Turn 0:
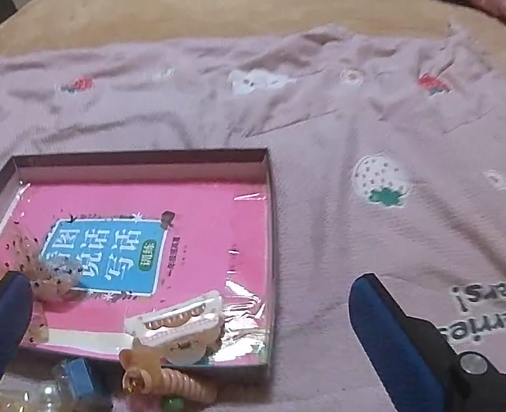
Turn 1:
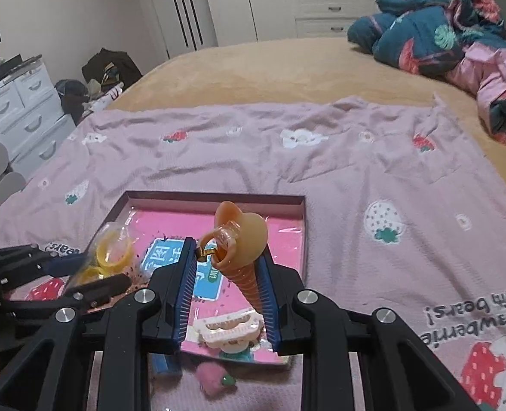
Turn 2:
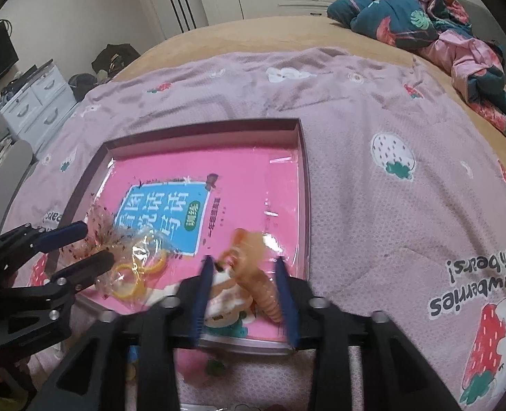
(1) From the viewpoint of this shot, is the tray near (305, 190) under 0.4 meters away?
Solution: yep
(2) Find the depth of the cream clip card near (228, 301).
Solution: Estimated at 0.142 meters.
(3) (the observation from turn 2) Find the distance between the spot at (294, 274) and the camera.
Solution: That's 0.166 meters.
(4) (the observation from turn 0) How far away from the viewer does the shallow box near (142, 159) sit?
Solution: The shallow box near (142, 159) sits about 0.416 meters away.
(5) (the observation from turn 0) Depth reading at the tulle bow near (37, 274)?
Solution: About 0.318 meters from the camera.
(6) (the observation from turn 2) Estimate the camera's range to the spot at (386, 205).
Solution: About 0.177 meters from the camera.
